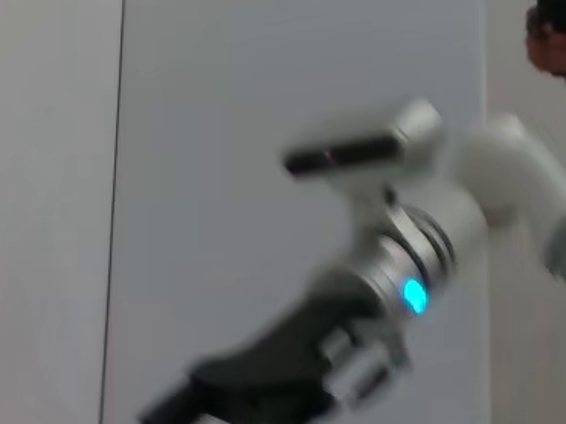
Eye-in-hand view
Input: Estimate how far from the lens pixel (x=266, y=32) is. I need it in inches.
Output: 39in.
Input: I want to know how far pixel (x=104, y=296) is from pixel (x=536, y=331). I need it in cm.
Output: 117cm.
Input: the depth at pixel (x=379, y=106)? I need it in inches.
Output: 37in.
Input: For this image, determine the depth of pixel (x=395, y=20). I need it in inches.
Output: 38in.
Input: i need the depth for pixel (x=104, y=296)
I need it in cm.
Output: 96cm.
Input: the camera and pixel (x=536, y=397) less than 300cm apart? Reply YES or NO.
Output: YES.
